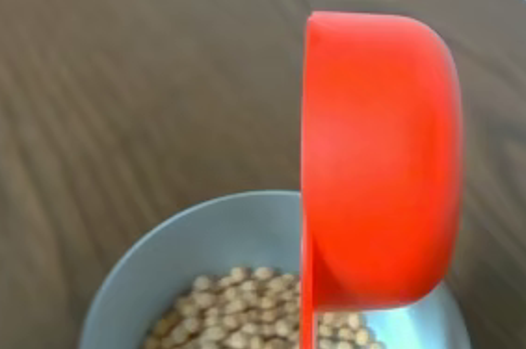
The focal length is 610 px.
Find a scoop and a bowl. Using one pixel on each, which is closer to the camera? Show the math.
Scoop: at (381, 112), depth ≈ 9.8 cm
Bowl: at (233, 231), depth ≈ 21.8 cm
Comparison: 9.8 < 21.8
Closer to the camera: scoop
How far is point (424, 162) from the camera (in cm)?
9.8
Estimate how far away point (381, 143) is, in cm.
9.7
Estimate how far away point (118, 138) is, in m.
0.33
